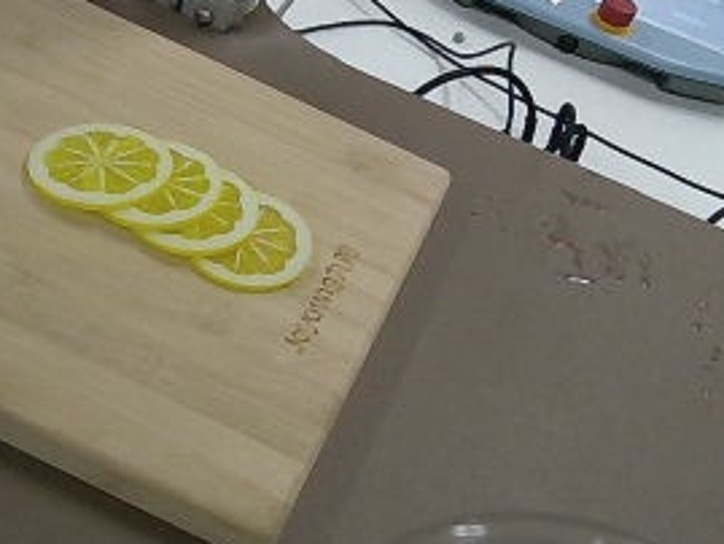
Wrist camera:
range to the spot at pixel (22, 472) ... 44.5 centimetres.
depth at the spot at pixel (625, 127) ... 91.5 centimetres.
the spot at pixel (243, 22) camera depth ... 65.6 centimetres.
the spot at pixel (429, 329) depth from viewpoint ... 55.2 centimetres.
